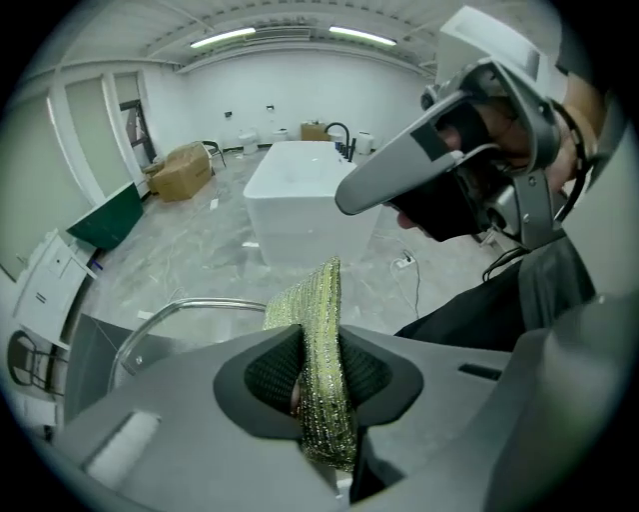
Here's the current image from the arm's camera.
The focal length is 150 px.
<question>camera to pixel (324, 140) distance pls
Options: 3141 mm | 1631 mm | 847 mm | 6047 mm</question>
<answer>3141 mm</answer>
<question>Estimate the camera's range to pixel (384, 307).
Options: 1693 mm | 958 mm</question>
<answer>958 mm</answer>
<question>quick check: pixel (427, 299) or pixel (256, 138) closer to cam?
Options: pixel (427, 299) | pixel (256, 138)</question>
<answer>pixel (427, 299)</answer>
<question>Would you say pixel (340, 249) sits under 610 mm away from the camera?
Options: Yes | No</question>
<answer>No</answer>
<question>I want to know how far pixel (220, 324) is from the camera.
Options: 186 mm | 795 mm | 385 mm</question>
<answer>795 mm</answer>
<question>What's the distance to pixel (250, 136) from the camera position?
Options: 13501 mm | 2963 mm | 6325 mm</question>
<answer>2963 mm</answer>
